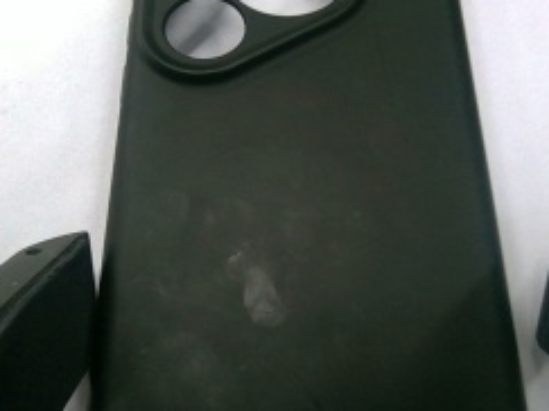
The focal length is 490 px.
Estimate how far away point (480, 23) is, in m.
0.12
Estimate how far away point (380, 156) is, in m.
0.10
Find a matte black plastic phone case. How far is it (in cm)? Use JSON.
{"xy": [308, 385], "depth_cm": 8.5}
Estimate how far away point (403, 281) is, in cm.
9.1
